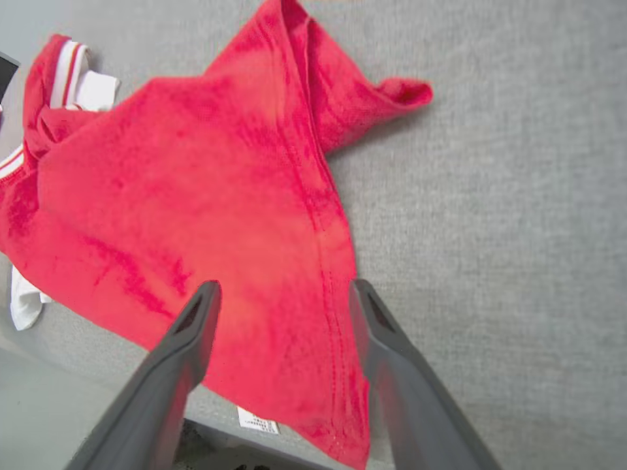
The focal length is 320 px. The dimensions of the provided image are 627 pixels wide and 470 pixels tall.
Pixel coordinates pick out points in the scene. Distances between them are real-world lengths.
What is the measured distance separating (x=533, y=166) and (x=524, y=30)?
5.1 centimetres

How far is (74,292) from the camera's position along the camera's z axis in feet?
0.674

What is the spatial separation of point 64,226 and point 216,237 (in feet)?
0.461

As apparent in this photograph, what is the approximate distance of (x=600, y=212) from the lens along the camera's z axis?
4.12 inches

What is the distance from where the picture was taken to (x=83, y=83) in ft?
0.885

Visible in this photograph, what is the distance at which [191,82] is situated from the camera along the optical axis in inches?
6.33

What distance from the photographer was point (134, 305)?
185 millimetres

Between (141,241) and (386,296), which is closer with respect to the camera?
(386,296)

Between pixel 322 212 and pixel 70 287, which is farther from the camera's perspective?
pixel 70 287

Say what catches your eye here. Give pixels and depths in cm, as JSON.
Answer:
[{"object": "white label", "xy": [258, 420], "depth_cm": 14.1}, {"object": "garment", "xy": [190, 183], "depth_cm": 17.1}]

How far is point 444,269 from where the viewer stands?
121 millimetres

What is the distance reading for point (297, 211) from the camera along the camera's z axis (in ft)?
0.474

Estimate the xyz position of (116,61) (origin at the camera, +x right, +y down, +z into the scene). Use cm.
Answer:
(-16.7, -14.8, 26.6)

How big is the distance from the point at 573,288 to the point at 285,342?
0.103 meters

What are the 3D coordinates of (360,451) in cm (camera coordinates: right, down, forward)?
(1.8, 8.1, 11.6)

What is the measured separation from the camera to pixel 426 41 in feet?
0.459

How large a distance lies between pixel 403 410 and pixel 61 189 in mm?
227
